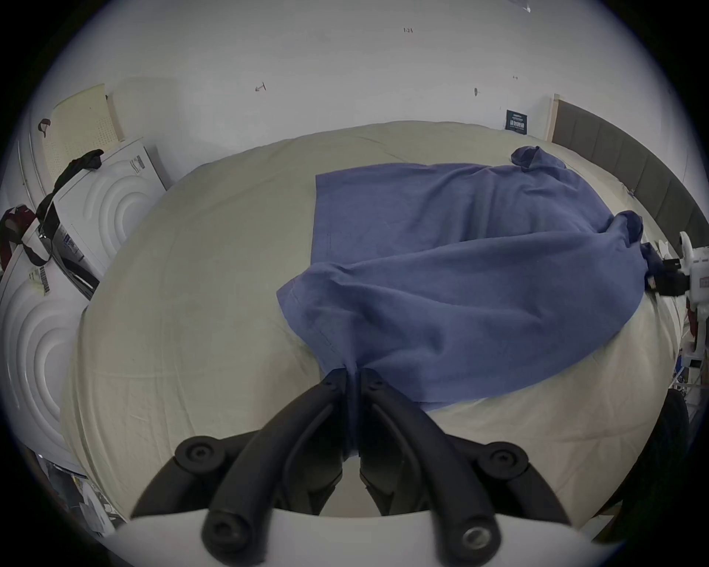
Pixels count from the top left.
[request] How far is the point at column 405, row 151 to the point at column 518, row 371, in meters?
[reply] 0.45 meters
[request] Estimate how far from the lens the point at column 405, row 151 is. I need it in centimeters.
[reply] 39 centimeters
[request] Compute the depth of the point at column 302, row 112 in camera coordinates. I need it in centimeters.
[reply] 67 centimeters
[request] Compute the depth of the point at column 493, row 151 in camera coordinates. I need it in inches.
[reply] 16 inches
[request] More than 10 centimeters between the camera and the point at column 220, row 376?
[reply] yes
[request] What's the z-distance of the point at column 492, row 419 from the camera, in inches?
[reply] 4 inches
